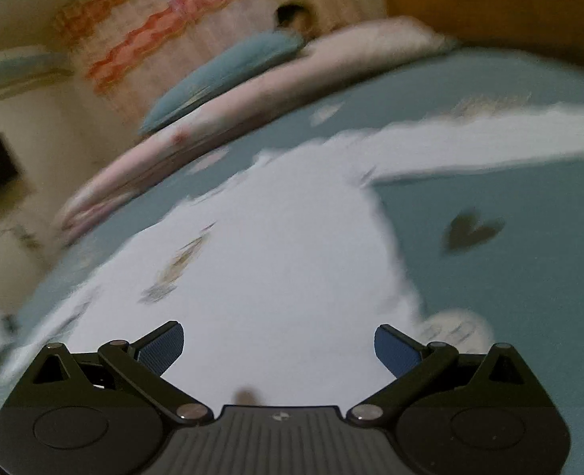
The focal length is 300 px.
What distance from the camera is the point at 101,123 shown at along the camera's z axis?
2414 mm

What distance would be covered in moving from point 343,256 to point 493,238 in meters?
0.105

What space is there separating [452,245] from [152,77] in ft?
9.247

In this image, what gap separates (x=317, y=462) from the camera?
0.134ft

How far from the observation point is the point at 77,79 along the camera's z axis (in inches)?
82.74

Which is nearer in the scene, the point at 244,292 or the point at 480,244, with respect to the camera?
the point at 480,244

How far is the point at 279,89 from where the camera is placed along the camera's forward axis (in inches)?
32.47

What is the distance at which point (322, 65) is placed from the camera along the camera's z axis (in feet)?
2.545

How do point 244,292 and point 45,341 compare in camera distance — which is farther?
point 45,341

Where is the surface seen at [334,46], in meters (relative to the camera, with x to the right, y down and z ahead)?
(0.132, -0.583, 0.766)

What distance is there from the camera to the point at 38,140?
1.707 meters

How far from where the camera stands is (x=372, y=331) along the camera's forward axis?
0.149 metres

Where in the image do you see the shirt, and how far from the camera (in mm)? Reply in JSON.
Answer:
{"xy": [275, 270], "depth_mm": 235}

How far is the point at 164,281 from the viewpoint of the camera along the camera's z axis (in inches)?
12.90

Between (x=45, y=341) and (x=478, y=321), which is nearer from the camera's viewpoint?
(x=478, y=321)

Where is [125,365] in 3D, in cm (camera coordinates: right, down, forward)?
(-4.8, 3.6, 7.0)

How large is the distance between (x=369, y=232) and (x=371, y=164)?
120mm

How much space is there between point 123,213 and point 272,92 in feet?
2.240

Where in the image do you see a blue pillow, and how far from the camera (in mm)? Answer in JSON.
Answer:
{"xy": [227, 71], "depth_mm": 872}
